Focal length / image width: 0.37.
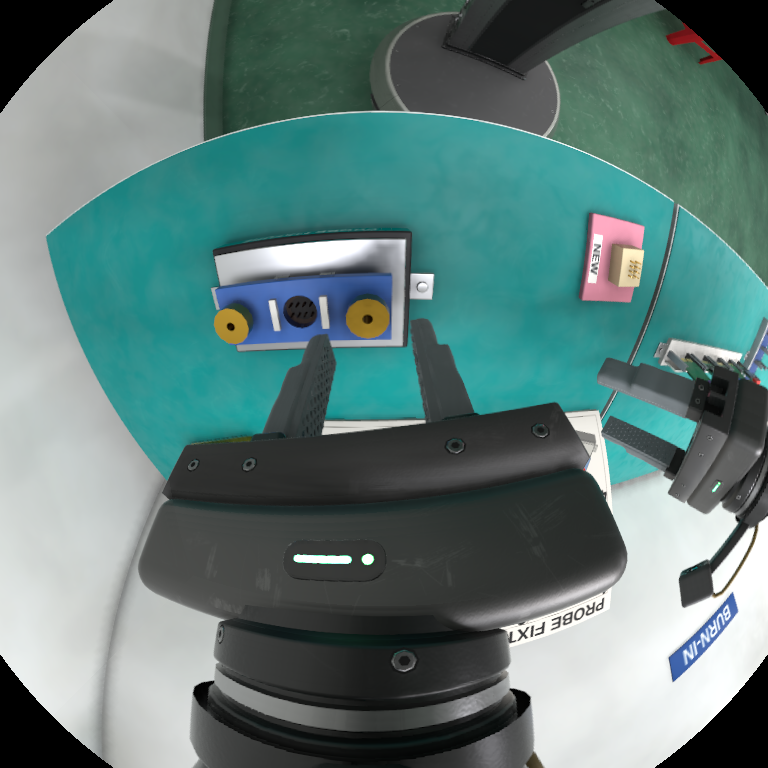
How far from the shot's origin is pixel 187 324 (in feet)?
0.796

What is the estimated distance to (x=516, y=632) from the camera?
220mm

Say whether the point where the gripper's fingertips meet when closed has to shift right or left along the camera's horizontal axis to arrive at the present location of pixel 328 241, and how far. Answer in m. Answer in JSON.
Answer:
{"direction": "left", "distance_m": 0.033}

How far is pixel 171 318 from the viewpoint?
236mm

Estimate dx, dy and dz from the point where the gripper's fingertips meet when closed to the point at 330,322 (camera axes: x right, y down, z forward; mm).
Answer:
(-31, -21, 42)

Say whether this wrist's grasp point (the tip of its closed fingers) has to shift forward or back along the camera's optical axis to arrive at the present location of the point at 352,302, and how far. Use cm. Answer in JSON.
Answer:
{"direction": "forward", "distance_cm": 2.2}

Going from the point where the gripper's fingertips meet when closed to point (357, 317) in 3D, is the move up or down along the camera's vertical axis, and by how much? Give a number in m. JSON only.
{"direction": "up", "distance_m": 0.019}

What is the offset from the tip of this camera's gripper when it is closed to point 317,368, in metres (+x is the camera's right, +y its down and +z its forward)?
(-0.023, 0.016, -0.029)

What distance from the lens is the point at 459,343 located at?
0.878 feet

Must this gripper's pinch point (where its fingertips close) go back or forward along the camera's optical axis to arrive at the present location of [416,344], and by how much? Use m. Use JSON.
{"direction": "back", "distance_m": 0.029}

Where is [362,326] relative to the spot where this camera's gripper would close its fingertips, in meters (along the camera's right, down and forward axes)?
(-0.007, -0.014, 0.028)

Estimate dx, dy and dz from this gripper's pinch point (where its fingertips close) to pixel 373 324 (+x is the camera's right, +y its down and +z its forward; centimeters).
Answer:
(0.0, -1.6, 2.7)

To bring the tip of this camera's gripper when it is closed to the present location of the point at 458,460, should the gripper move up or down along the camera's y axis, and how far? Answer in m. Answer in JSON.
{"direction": "down", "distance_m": 0.039}

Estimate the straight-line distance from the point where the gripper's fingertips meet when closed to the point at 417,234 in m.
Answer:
0.116

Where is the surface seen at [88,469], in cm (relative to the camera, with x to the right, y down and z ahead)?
(-55.3, 16.0, 30.3)

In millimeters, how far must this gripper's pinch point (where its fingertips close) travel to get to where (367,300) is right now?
33

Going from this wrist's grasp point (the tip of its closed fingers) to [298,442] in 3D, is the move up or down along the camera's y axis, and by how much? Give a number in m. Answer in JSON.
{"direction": "down", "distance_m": 0.037}

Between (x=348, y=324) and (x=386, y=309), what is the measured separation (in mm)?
26

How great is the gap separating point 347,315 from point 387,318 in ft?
0.083

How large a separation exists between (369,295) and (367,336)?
0.027m
